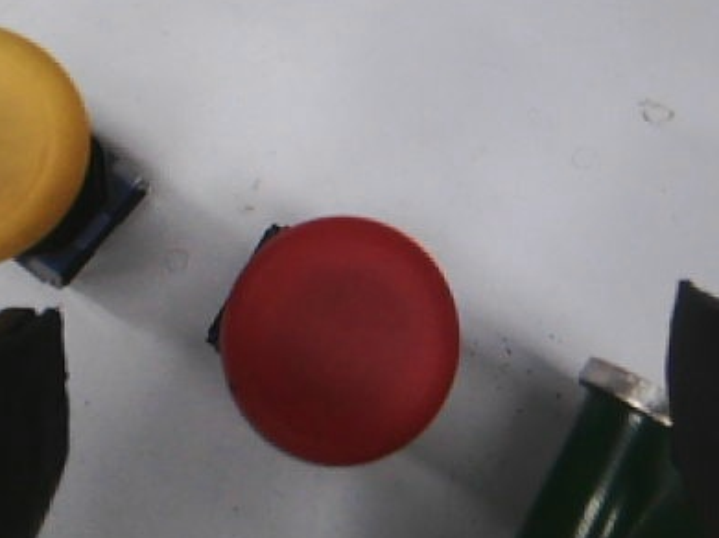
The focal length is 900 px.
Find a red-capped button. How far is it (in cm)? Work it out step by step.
Position in the image: (338, 323)
Opposite edges: (339, 218), (339, 463)
Size in pixels = 463 - 218 = 245 px
Actual size ~ 3.8 cm
Depth = focal length * actual size / size in pixels = 900 * 3.8 / 245 = 14.0 cm
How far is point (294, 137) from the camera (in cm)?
22.4
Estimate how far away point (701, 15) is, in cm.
24.5
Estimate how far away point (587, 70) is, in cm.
23.7
